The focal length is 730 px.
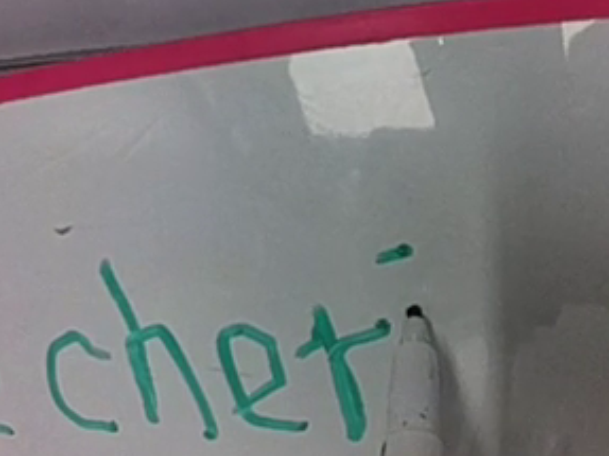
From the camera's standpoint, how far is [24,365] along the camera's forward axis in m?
0.17

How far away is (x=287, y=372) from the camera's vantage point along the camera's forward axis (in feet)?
0.50

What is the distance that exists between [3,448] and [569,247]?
0.503 feet

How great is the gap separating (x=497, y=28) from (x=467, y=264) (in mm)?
44

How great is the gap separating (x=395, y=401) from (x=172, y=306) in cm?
5.8

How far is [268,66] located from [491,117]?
4.1 centimetres

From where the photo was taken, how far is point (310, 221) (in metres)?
0.14

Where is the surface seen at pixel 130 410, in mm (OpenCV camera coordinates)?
(-42, 43, 167)

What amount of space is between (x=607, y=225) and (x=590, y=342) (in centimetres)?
2.4

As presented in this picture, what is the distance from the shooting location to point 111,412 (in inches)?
6.63

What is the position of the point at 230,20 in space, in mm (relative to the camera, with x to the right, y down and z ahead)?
(-67, -180, 620)

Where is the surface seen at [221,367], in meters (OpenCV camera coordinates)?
(-0.018, 0.030, 0.156)

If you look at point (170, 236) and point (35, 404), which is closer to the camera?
point (170, 236)

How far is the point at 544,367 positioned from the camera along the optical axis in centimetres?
13.8

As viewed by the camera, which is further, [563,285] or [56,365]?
[56,365]

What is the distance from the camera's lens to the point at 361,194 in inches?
5.32

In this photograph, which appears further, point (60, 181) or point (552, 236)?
point (60, 181)

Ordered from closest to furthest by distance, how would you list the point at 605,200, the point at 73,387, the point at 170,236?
the point at 605,200 → the point at 170,236 → the point at 73,387

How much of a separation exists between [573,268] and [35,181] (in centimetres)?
11.2

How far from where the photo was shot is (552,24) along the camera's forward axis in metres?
0.12

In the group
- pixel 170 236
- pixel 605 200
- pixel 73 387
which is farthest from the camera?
pixel 73 387

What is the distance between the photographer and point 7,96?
0.15 m

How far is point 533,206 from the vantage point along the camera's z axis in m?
0.13
